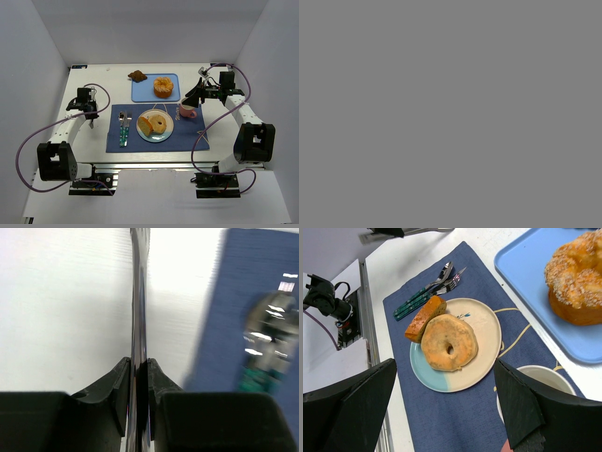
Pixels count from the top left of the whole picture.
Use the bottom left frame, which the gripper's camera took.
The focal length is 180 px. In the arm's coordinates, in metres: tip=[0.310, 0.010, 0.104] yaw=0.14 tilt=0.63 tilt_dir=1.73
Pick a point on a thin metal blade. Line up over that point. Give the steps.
Thin metal blade: at (139, 298)
Where the gripper would land: (139, 362)
Error right in the picture ≈ -0.005 m
Error up in the picture ≈ 0.048 m
Picture right, in the arm's axes = (cos(yaw), sin(yaw)) = (cos(0.14), sin(0.14)) = (0.990, 0.140)
Picture up, in the arm's axes = (-sin(yaw), cos(yaw)) = (-0.140, 0.990)
Move = error right × picture right + error up × picture up = -0.005 × (0.990, 0.140) + 0.048 × (-0.140, 0.990) = (-0.012, 0.047) m
Target = tip + move = (0.310, 0.010) + (-0.012, 0.047) = (0.298, 0.057) m
Length of the move = √((-0.012)² + 0.047²) = 0.049 m
Lined up already (within 0.02 m)? 0.049 ≥ 0.02, so no
